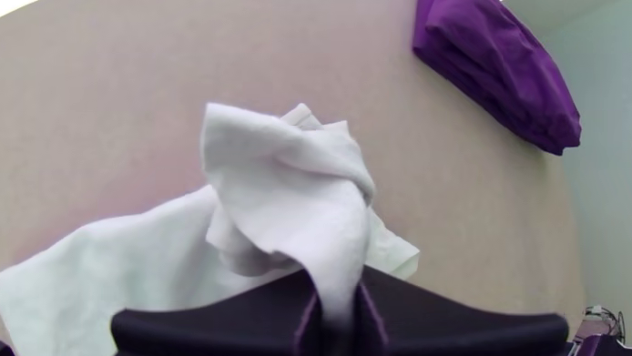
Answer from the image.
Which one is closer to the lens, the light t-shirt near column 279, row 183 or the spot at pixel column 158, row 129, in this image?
The light t-shirt near column 279, row 183.

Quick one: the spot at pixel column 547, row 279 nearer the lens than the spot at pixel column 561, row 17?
Yes.

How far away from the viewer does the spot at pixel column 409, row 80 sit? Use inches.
13.0 inches.

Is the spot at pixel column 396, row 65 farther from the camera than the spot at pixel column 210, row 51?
Yes.

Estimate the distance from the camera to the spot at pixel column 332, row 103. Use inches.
11.0 inches.

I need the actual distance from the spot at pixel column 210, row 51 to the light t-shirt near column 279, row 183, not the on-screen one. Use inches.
7.4 inches.

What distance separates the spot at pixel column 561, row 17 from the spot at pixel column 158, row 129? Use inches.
66.2 inches.

